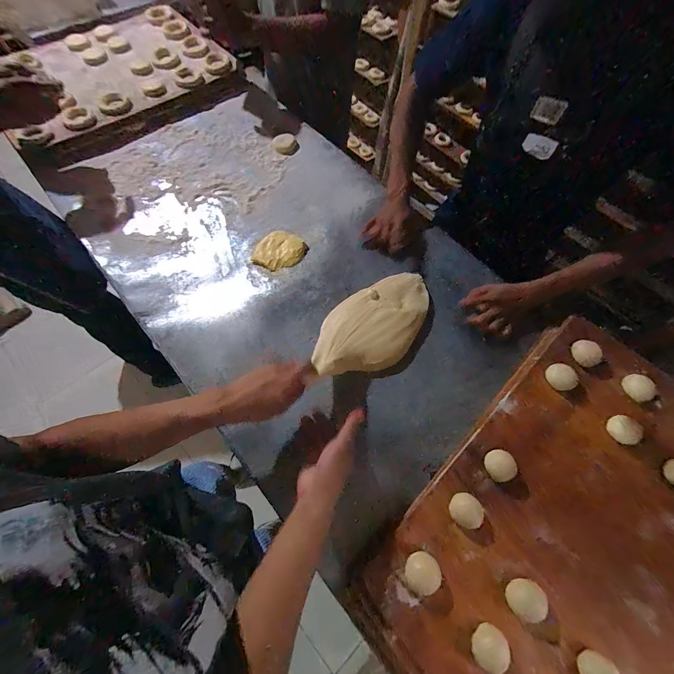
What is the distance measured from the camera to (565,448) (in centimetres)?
48.2

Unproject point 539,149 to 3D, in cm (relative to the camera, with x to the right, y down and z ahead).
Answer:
(21.3, -19.7, 31.2)

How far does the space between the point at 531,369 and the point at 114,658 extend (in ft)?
2.06

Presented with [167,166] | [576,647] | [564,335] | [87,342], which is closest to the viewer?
[576,647]

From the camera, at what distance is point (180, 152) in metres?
0.76

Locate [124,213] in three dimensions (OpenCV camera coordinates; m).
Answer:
(-0.489, -0.284, 0.683)

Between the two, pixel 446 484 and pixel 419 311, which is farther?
pixel 419 311

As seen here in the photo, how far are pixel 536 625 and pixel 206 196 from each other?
970 millimetres

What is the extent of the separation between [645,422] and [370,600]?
52.8 centimetres

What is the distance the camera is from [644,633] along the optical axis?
0.40 m

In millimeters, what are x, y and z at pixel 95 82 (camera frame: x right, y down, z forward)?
(-692, -728, 849)

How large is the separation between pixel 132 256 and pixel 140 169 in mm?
273

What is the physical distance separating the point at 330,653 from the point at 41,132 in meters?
1.88

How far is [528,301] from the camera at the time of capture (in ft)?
1.91

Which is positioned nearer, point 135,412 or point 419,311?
point 135,412

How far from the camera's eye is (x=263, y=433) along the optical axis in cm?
49.2

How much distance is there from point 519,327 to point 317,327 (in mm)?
389

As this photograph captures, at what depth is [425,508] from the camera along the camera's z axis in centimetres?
43.6

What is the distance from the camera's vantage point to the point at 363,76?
4.861 feet

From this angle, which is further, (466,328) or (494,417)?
(466,328)

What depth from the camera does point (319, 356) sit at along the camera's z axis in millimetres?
491

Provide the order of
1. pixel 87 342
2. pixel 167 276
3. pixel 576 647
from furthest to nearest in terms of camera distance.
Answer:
1. pixel 87 342
2. pixel 167 276
3. pixel 576 647

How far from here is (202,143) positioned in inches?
31.12
